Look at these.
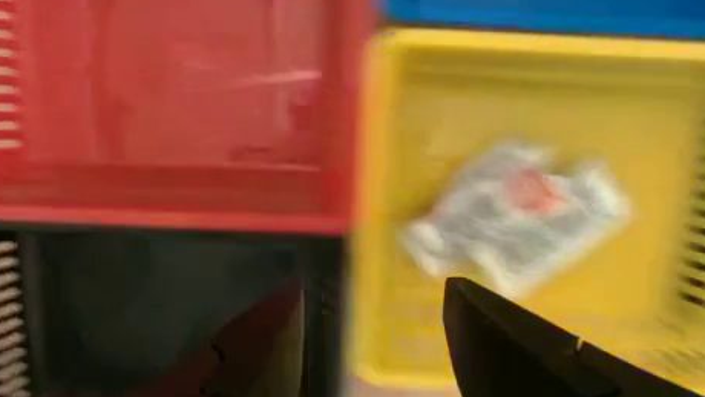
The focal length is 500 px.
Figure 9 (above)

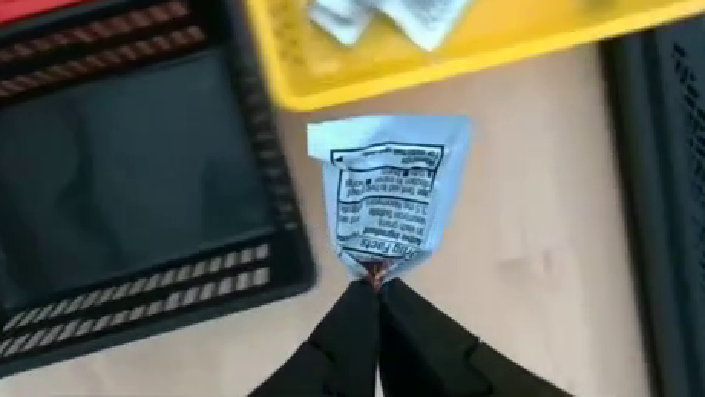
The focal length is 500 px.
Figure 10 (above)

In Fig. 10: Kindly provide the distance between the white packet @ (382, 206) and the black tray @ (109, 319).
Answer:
Approximately 13 cm.
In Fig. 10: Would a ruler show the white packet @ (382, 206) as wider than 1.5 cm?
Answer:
Yep.
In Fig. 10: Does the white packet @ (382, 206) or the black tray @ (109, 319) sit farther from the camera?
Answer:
It's the black tray.
